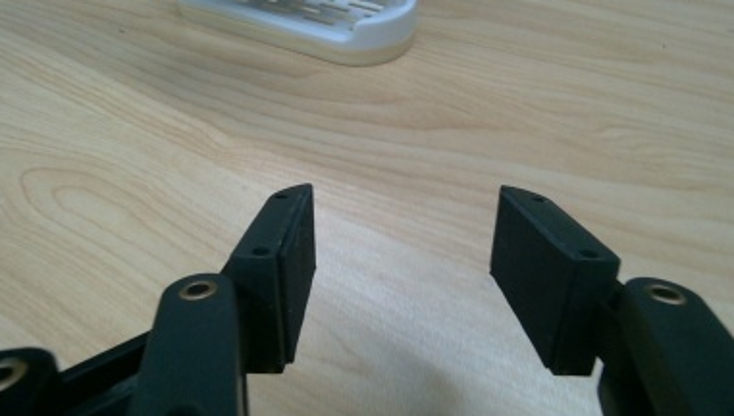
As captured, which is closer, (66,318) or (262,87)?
(66,318)

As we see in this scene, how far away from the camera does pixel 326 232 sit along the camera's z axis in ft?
0.545

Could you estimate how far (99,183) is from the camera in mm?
183

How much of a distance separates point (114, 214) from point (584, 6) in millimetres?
309

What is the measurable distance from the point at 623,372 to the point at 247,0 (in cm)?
27.7

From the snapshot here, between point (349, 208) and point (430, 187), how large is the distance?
0.036 m

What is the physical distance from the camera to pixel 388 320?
14.3 cm

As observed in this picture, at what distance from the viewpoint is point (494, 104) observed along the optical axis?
215 millimetres

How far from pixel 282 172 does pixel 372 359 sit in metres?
0.091

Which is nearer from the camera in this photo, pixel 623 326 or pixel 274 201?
pixel 623 326

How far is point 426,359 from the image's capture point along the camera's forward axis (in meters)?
0.135

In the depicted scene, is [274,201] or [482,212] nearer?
[274,201]

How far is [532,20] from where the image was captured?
10.60 inches

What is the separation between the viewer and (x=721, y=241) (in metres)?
0.162

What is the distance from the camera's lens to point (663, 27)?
26.4 centimetres

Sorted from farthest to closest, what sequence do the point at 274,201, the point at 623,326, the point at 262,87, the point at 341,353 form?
the point at 262,87
the point at 341,353
the point at 274,201
the point at 623,326

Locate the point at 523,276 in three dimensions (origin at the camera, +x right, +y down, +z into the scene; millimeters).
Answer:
(34, 15, 90)

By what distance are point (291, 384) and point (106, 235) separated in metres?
0.097

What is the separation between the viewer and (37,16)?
0.276m

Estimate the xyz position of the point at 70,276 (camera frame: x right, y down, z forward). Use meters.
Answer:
(-0.109, 0.025, 0.154)

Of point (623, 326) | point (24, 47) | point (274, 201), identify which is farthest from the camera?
point (24, 47)

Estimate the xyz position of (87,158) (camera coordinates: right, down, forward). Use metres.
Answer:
(-0.129, -0.023, 0.193)

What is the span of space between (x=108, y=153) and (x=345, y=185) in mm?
113
